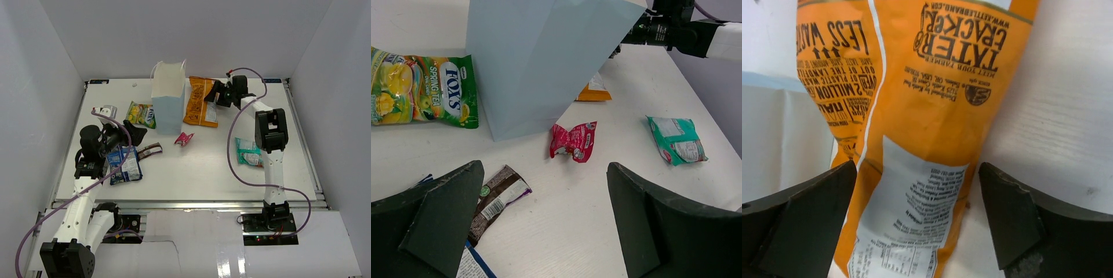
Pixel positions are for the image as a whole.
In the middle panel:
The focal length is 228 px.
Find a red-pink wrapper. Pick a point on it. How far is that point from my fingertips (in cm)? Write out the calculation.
Where the fingertips would meet: pixel (543, 166), depth ~ 14.9 cm
Red-pink wrapper: pixel (574, 140), depth ~ 41.7 cm
Forward = object depth - fingertip depth = 41.7 - 14.9 = 26.8 cm
Right of the fingertips ~ 4.6 cm
Down from the fingertips ~ -1.7 cm
Straight-line distance = sqrt(forward**2 + right**2 + down**2) = sqrt(26.8**2 + 4.6**2 + (-1.7)**2) = 27.2 cm
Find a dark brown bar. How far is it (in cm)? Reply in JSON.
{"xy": [496, 200], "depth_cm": 32.6}
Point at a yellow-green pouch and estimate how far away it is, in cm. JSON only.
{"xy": [421, 87], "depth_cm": 34.1}
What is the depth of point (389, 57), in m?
0.326
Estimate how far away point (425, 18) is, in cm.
44.5
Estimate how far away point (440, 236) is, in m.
0.096
